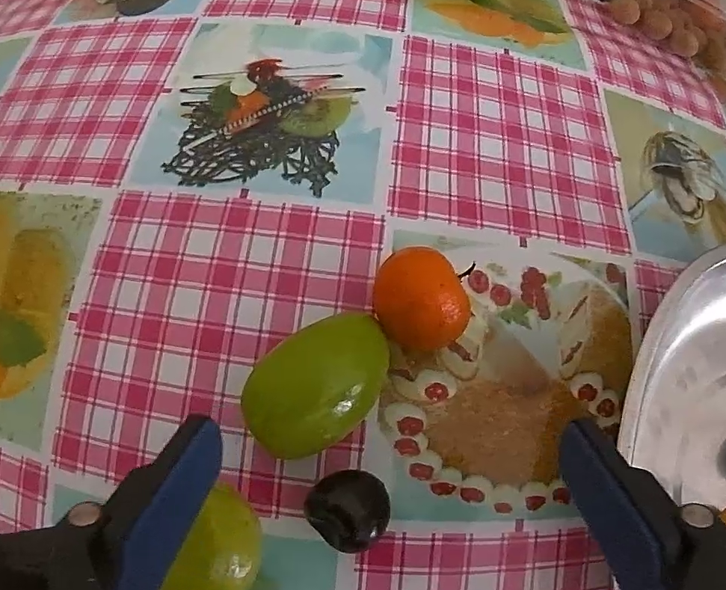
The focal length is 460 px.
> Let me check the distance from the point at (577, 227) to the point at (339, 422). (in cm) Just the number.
14.3
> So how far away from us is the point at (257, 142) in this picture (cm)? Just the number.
19.9
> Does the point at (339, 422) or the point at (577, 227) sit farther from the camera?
point at (577, 227)
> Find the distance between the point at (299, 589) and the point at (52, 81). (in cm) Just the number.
28.7
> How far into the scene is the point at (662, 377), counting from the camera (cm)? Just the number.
17.3
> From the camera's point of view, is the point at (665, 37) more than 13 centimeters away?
Yep.
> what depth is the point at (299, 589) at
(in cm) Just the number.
13.7
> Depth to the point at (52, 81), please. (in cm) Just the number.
20.4
